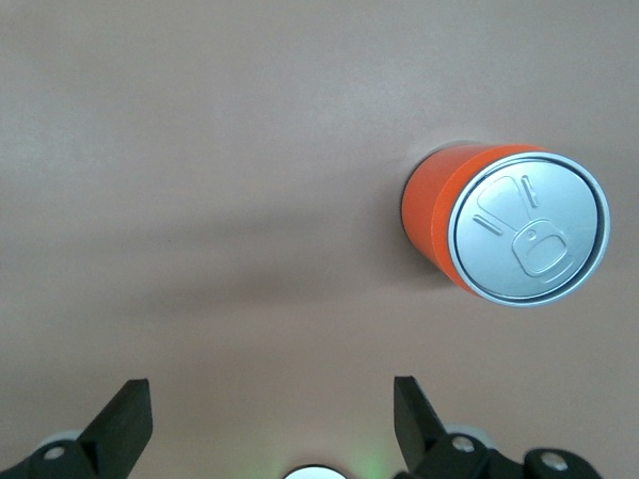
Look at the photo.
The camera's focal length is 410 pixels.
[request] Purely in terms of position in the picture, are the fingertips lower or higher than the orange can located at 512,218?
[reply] The fingertips are lower in the picture.
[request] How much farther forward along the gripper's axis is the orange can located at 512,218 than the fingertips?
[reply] It's 10.3 in.
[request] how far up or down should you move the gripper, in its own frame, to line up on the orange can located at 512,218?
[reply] Move 1.8 in up.
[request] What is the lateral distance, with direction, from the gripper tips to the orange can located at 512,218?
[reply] Around 9.1 in to the right.
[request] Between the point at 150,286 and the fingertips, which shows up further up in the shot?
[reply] In the shot, the point at 150,286 appears further up.
